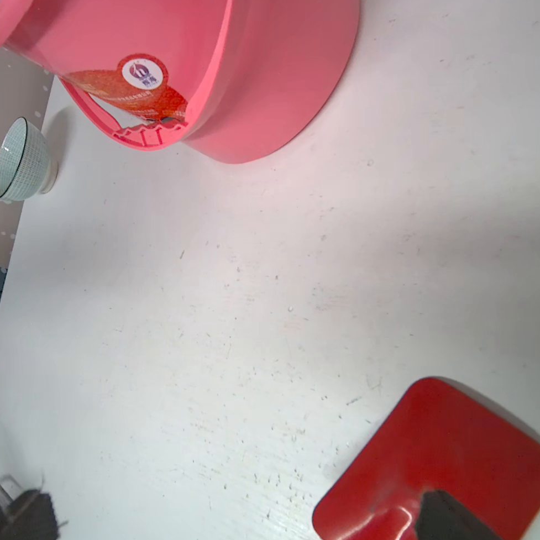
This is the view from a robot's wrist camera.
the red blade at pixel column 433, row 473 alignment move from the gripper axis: right 8.6 centimeters, then down 5.1 centimeters
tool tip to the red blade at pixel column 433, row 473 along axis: 5.2 centimeters
